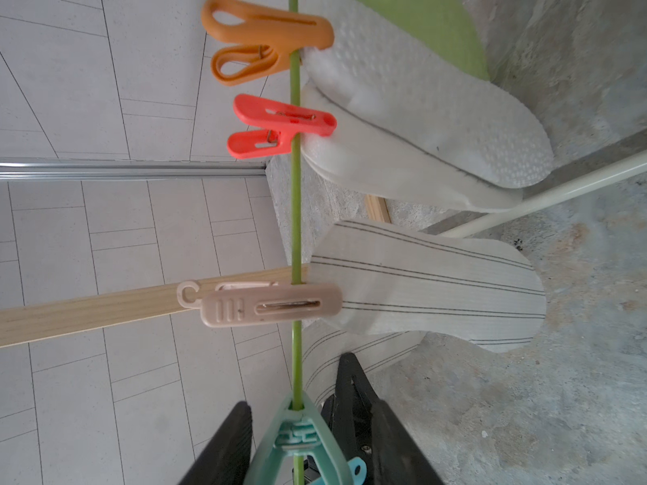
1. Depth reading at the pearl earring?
not visible
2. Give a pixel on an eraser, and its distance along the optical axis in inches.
can't see any eraser
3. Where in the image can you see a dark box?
no dark box in this image
